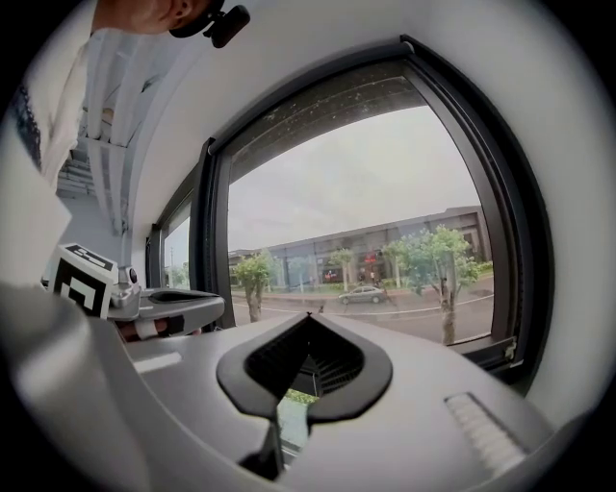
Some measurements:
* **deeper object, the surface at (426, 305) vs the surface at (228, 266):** The surface at (228, 266).
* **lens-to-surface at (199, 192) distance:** 0.472 meters.
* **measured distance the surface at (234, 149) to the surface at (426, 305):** 0.791 meters.
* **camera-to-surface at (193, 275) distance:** 0.423 meters.
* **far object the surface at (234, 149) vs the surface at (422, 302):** The surface at (234, 149).
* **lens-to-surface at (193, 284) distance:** 0.419 meters.
